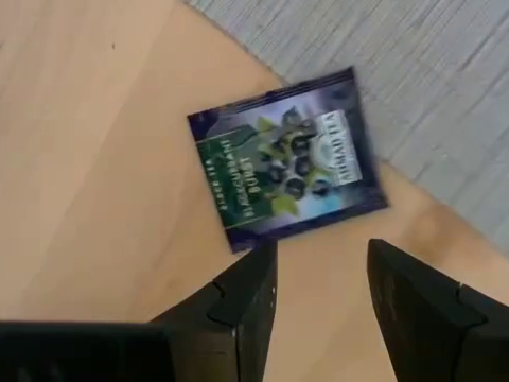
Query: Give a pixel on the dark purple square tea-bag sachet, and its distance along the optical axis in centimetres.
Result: x=288, y=159, 15.7 centimetres
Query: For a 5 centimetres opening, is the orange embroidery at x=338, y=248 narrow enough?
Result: I can't spot any orange embroidery.
